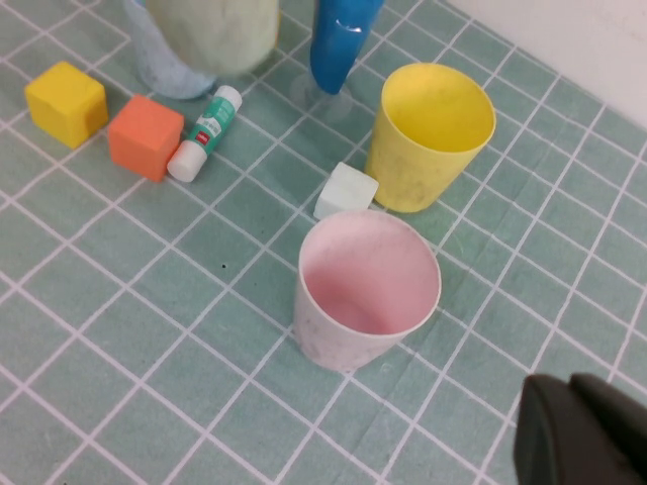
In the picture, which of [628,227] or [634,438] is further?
[628,227]

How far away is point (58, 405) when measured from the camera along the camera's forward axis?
0.351m

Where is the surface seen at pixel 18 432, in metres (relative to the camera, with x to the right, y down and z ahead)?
(-0.164, 0.101, 0.340)

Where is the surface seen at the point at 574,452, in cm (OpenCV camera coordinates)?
(3.5, 2.8, 8.4)

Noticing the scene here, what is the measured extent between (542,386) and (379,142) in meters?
0.324

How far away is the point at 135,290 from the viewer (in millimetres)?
394

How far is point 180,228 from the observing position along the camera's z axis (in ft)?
1.386

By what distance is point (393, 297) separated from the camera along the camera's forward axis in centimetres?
38.4

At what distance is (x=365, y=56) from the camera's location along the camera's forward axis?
1.793 ft

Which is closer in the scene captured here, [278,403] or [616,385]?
[278,403]

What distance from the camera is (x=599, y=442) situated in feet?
0.286

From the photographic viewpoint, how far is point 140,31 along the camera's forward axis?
0.409 m

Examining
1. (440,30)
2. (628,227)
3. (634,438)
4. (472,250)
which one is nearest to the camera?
(634,438)

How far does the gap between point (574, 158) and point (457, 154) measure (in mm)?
208

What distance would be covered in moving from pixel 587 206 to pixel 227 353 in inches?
12.89

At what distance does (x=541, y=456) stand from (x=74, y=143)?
16.14 inches

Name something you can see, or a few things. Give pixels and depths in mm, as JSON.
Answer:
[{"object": "yellow cup", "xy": [435, 131], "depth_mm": 459}, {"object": "pink cup", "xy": [369, 288], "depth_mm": 398}]

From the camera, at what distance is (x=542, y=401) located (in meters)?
0.101
